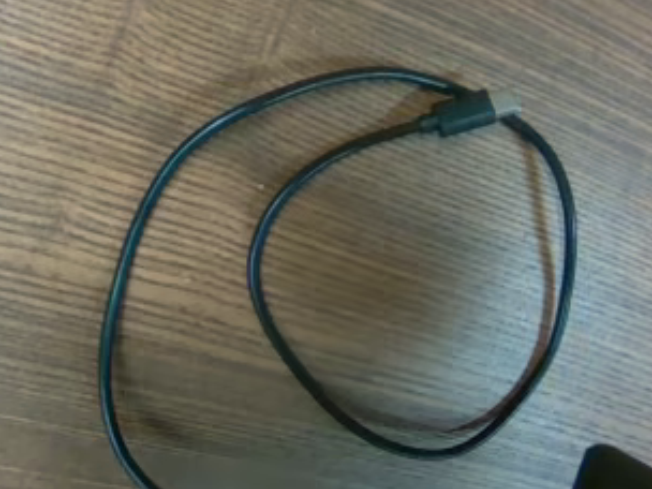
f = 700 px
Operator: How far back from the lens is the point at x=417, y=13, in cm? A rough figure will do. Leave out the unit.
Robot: 20
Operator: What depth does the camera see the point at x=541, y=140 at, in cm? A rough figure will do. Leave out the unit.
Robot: 22
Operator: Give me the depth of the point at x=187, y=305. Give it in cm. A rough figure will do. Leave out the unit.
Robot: 19
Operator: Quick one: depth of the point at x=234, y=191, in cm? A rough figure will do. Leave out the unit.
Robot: 19
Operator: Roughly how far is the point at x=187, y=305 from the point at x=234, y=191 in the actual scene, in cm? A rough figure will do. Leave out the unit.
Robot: 3
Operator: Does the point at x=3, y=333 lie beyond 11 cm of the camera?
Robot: Yep
